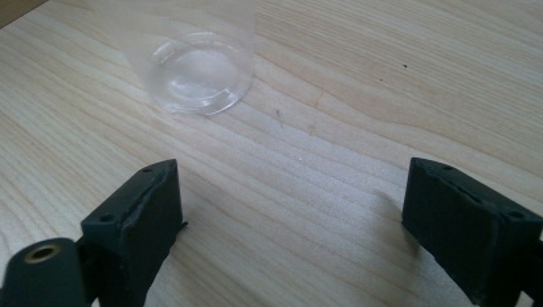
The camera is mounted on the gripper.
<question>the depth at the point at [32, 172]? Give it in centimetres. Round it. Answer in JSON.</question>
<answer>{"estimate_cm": 11}</answer>
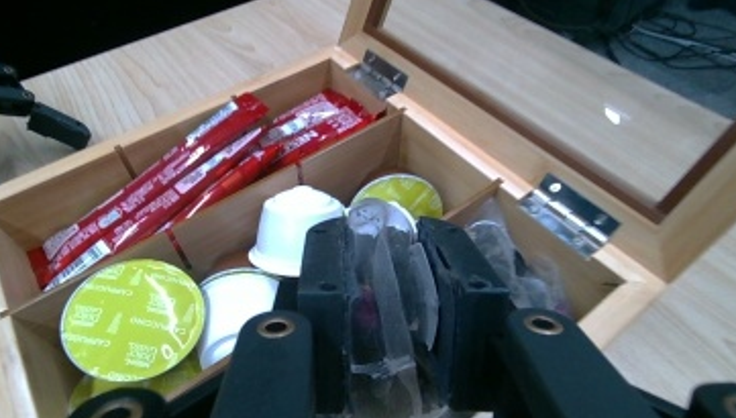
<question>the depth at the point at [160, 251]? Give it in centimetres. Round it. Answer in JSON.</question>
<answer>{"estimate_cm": 19}</answer>
